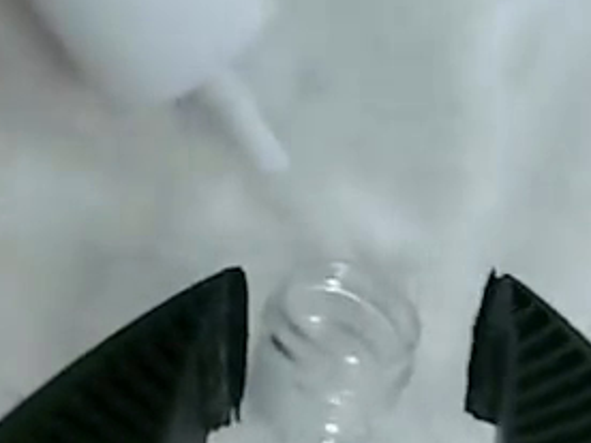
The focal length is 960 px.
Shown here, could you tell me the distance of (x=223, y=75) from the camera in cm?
12.7

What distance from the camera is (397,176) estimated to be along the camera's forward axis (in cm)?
13.4

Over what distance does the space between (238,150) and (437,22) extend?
3.3 cm

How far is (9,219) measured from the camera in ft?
0.47

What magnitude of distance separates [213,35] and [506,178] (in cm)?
4.5

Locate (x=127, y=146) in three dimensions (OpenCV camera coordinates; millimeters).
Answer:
(-24, -11, 136)

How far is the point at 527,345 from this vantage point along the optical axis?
0.12 m

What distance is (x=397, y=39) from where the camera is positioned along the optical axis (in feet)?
0.41

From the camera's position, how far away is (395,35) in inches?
4.87

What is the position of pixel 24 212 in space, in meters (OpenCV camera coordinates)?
(-0.040, -0.001, 0.143)

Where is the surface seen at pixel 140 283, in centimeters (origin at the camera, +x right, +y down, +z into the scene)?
(-2.4, 1.0, 14.8)

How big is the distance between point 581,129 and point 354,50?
3.2 cm

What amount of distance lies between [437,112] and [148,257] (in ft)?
0.16

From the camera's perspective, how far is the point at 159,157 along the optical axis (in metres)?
0.14

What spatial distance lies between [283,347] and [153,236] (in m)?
0.03

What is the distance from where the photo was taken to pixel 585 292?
5.56 inches

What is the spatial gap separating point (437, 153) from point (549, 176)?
16 millimetres

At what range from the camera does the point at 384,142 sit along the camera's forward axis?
13.2 cm
